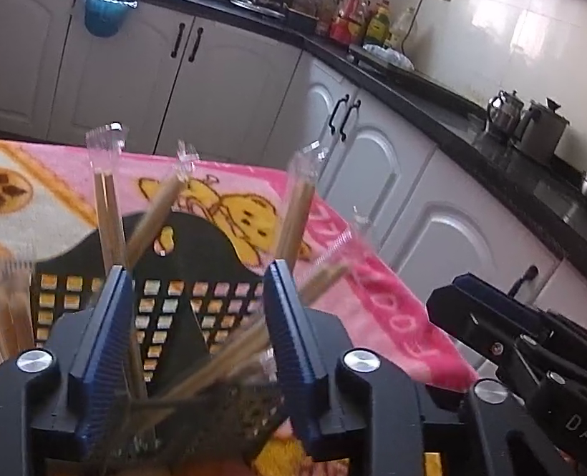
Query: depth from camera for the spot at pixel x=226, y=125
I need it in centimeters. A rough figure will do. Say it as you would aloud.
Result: one hundred fifty-eight centimetres
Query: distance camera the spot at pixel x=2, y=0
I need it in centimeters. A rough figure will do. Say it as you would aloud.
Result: one hundred five centimetres
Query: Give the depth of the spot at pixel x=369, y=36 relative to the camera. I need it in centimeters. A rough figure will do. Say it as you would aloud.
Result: one hundred eighty centimetres
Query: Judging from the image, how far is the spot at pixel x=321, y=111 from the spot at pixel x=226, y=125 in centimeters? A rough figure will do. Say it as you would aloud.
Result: forty-one centimetres
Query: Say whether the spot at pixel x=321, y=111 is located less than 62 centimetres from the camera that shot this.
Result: nope
